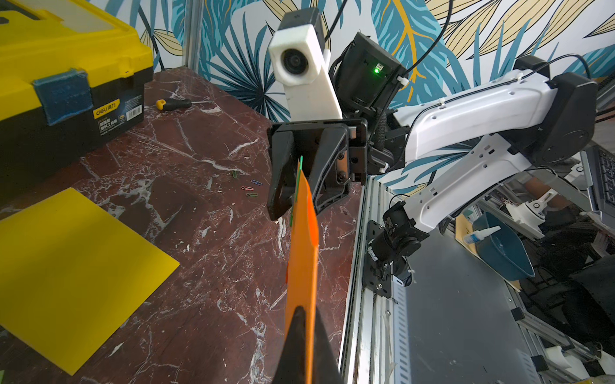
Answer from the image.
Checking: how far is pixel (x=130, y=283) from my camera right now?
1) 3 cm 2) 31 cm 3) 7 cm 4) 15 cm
2
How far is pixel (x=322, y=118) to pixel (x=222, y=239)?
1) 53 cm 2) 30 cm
2
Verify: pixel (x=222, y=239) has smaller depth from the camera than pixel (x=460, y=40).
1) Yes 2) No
1
